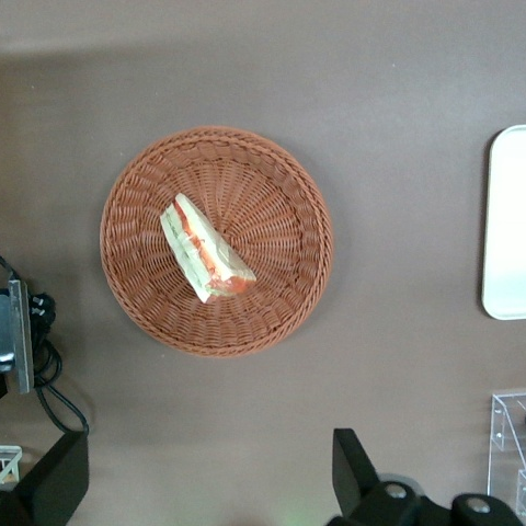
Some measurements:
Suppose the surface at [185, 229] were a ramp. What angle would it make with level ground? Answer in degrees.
Approximately 46°.
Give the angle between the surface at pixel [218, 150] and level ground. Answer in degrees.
Approximately 59°.
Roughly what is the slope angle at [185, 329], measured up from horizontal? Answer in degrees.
Approximately 54°.
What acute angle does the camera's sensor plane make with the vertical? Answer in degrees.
Approximately 78°.
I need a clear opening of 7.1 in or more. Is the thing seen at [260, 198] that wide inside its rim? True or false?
True.
